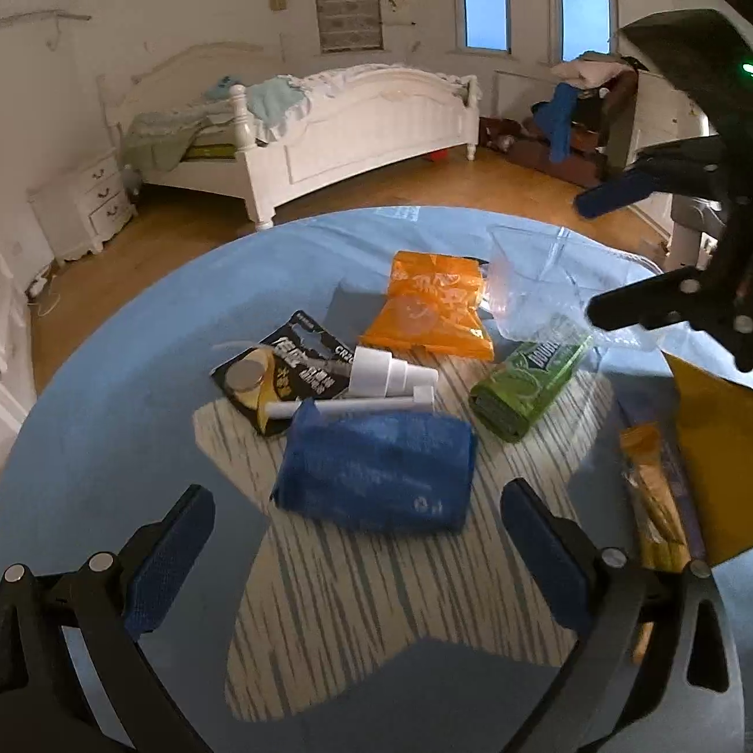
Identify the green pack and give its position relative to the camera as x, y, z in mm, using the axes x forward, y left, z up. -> 140, -74, 3
